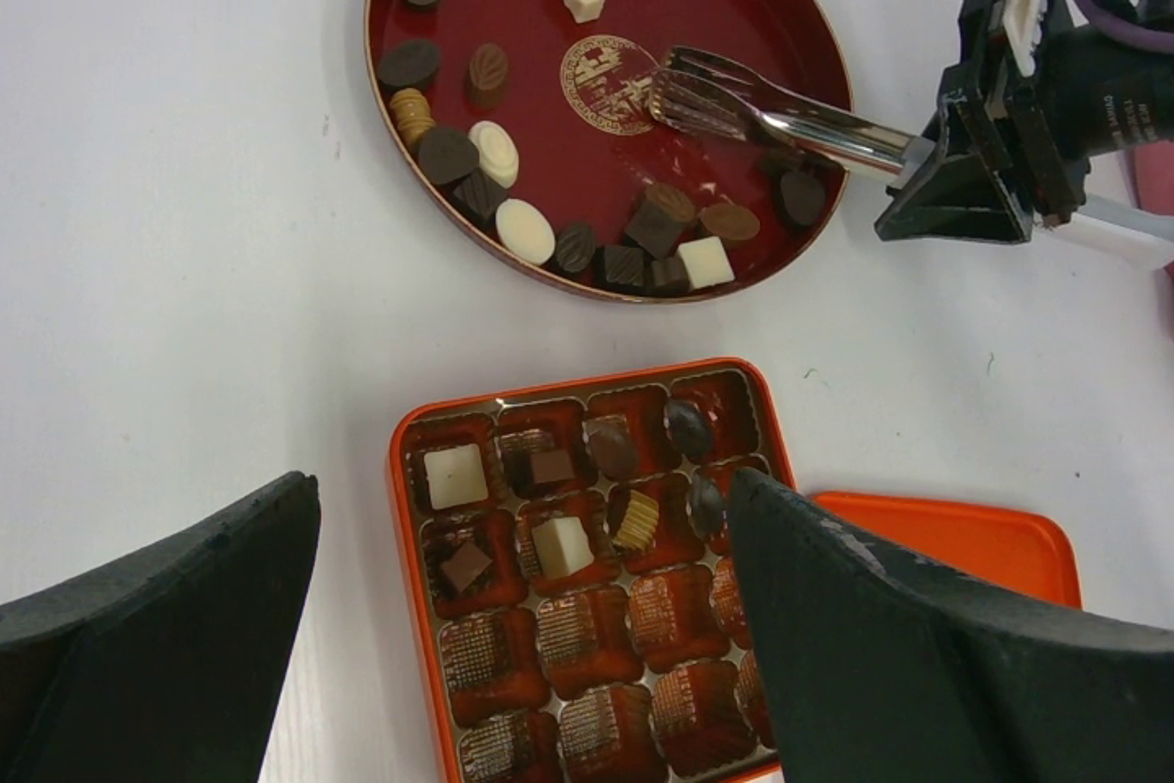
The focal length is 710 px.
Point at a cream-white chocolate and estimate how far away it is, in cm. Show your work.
Location: (491, 139)
Edges: (484, 121), (509, 187)
Span in the image = √((509 − 484)² + (187 − 121)²) = 71 px
True span ≈ 3.9 cm
Depth = focal length × true span ÷ span in the image = 710 × 3.9 ÷ 71 = 39.0 cm
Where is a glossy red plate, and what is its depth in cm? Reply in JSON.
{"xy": [592, 145], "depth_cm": 41.3}
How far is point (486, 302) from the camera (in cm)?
37.9
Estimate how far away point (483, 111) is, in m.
0.401
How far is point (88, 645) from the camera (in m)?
0.070
